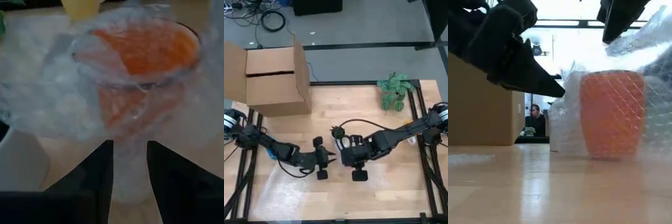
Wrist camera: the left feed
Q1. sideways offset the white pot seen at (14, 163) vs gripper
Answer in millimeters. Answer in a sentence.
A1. Measured sideways from the fingers, the position of the white pot seen at (14, 163) is 83 millimeters left.

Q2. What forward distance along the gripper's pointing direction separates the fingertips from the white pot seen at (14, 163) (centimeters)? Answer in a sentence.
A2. The approach depth from the fingertips to the white pot seen at (14, 163) is about 3.4 centimeters.

